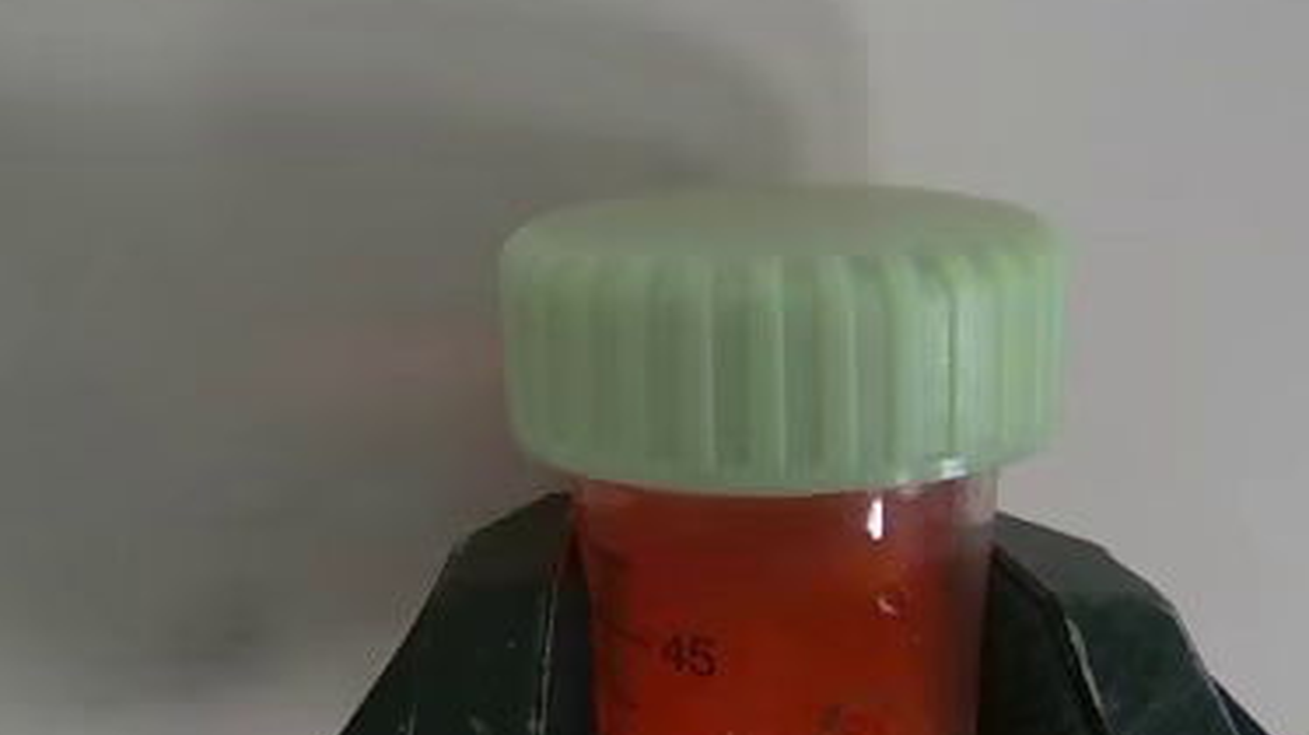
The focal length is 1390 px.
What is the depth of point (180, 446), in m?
0.09
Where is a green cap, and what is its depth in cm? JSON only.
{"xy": [803, 337], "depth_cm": 7.1}
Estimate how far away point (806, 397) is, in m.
0.07
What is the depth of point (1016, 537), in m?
0.09
